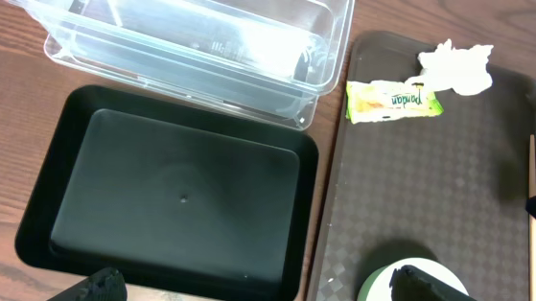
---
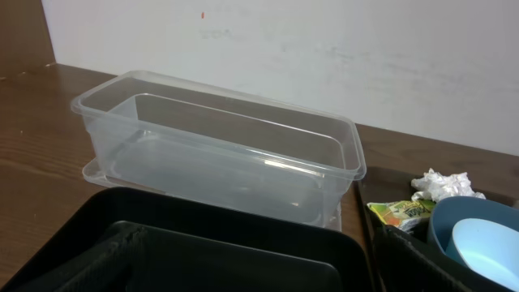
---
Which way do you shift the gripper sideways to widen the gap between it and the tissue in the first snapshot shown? left
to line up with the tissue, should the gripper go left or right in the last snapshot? right
